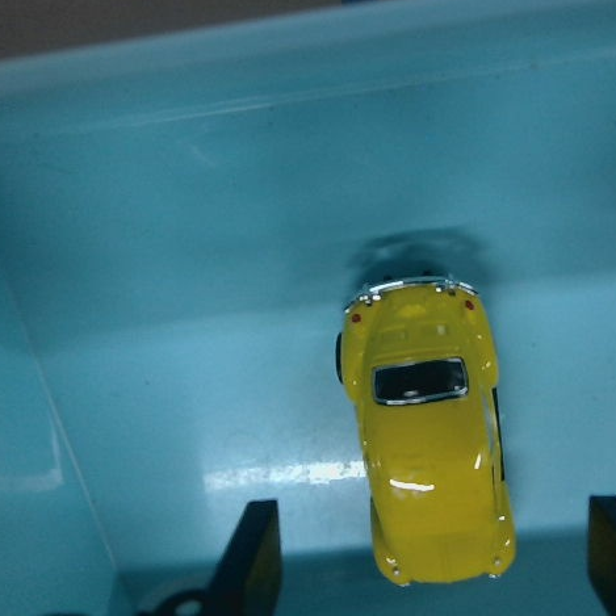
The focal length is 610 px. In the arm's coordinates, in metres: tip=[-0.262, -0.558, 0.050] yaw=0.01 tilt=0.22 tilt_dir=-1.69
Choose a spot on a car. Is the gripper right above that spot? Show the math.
Car: pixel (417, 359)
Spot straight below the gripper: (430, 492)
Error right in the picture ≈ -0.004 m
Error up in the picture ≈ 0.040 m
Picture right, in the arm's axes = (cos(yaw), sin(yaw)) = (cos(0.01), sin(0.01)) = (1.000, 0.010)
Picture up, in the arm's axes = (-sin(yaw), cos(yaw)) = (-0.010, 1.000)
Move = error right × picture right + error up × picture up = -0.004 × (1.000, 0.010) + 0.040 × (-0.010, 1.000) = (-0.004, 0.040) m
Goal = tip + move = (-0.262, -0.558) + (-0.004, 0.040) = (-0.266, -0.518) m
Length of the move = √((-0.004)² + 0.040²) = 0.040 m
Lined up (within 0.02 m)? 0.040 ≥ 0.02, so no
